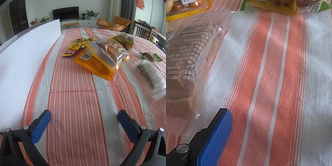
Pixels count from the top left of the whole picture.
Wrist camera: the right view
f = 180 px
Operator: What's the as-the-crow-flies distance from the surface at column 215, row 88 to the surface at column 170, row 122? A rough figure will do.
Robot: 45 mm
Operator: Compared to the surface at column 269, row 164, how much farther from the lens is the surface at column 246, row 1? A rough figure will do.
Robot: 80 mm
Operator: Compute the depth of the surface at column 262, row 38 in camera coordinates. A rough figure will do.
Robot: 158 mm
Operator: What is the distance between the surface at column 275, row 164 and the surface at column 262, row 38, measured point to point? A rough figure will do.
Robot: 105 mm
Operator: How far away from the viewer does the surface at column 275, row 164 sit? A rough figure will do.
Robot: 100 mm
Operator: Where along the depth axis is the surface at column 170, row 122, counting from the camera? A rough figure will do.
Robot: 128 mm
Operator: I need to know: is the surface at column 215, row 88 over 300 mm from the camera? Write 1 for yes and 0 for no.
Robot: 0
